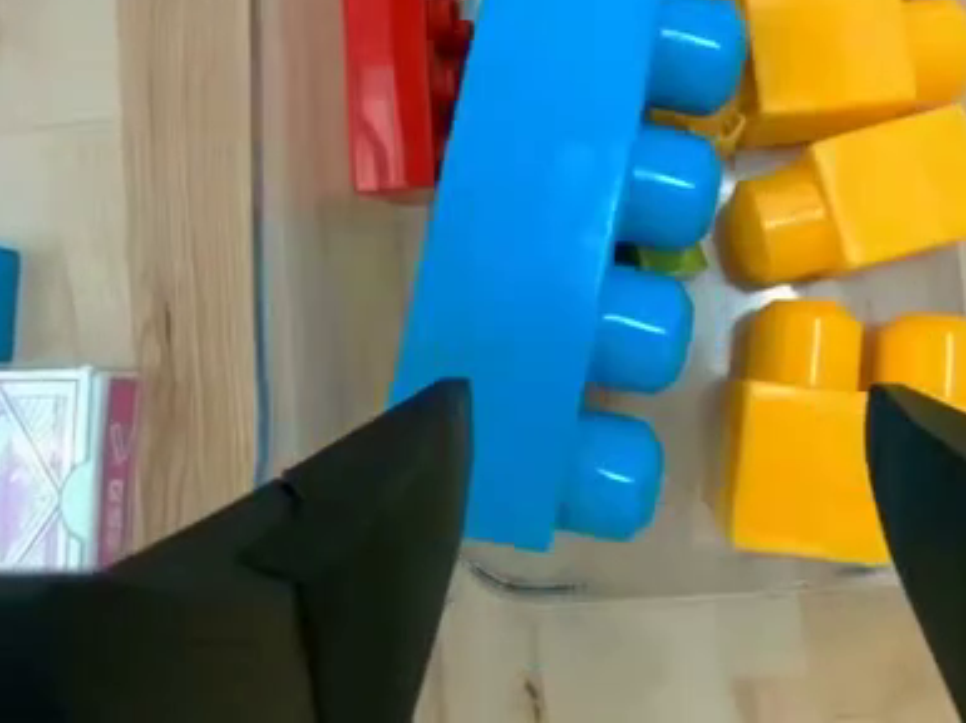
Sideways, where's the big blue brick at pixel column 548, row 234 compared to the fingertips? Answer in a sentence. I need to move sideways to line up with the big blue brick at pixel column 548, row 234, and the move is 2.0 centimeters to the left.
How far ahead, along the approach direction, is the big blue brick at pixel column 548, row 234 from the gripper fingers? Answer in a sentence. Ignoring sideways offset, the big blue brick at pixel column 548, row 234 is ahead of the fingertips along the gripper's pointing direction by 6.3 centimeters.
